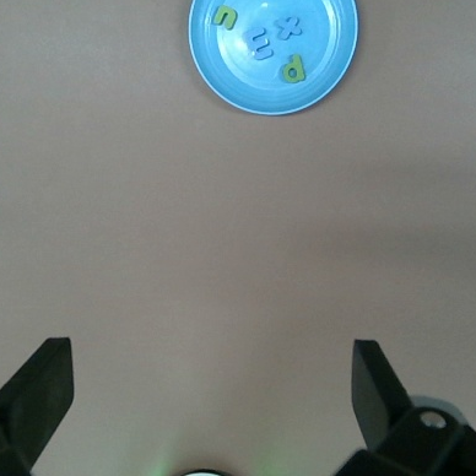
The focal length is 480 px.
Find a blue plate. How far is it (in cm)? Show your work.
Position in the image: (214, 71)
Edge pixels: (188, 27), (358, 27)
Apparent size = 358 - 188 = 170 px
True size ≈ 20.1 cm
Depth = focal length × true size / apparent size = 480 × 20.1 / 170 = 56.8 cm
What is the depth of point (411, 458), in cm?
9.0
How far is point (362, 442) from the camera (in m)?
0.682
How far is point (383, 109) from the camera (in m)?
0.593
